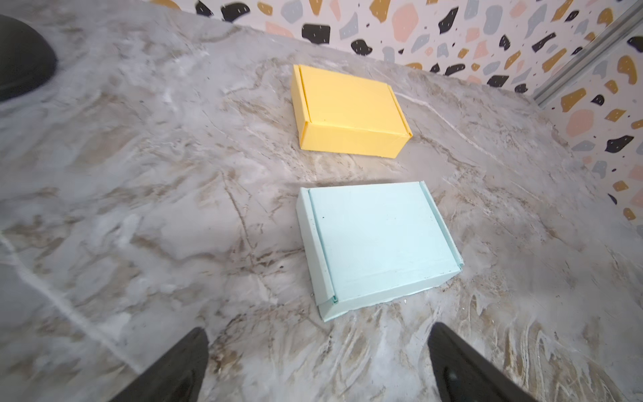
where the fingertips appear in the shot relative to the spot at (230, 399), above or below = above
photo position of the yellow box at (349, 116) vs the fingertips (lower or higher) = higher
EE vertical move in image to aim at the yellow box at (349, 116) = up
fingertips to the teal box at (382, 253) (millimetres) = 136
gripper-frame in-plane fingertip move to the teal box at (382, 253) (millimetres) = right: 64; down: 42
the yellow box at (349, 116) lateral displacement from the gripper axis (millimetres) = right: 44
